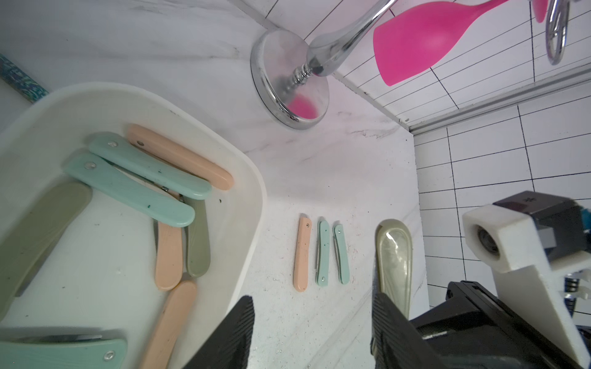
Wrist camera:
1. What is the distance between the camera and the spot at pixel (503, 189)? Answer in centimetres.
58.3
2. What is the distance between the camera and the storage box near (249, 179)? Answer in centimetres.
21.4
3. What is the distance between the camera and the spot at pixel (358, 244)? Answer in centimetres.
42.4
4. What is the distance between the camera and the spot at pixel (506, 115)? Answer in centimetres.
60.0
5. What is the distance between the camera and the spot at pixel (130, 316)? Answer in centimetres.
17.5
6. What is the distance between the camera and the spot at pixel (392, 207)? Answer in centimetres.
55.3
